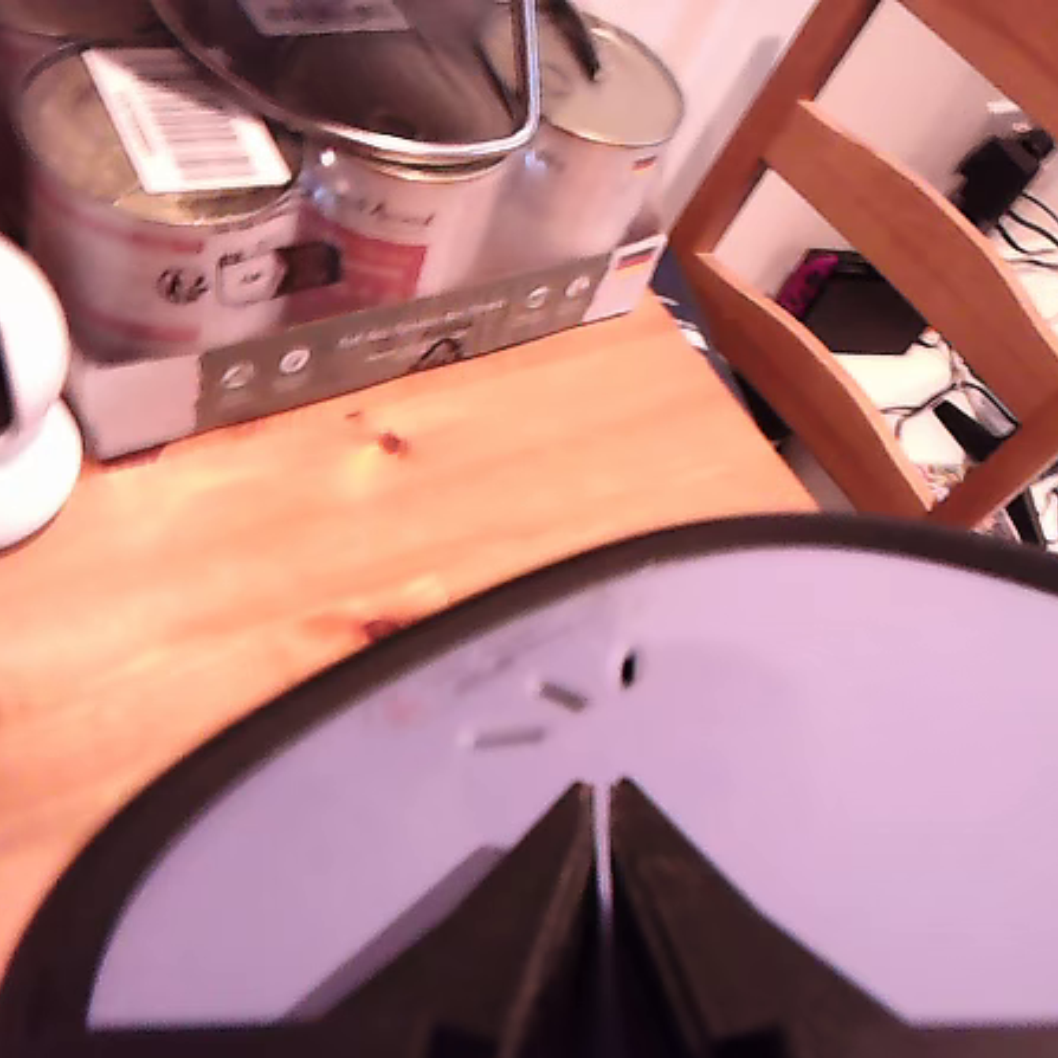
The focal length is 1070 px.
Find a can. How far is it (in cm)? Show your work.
Pixel: (162, 273)
Opposite edges: (28, 211), (295, 189)
Size in pixels = sqrt((295 - 28)^2 + (211 - 189)^2) = 268 px
Physical size ≈ 9.2 cm
Distance = focal length * physical size / size in pixels = 1070 * 9.2 / 268 = 36.7 cm
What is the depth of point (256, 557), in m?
0.432
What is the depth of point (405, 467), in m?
0.487
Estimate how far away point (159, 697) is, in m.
0.385
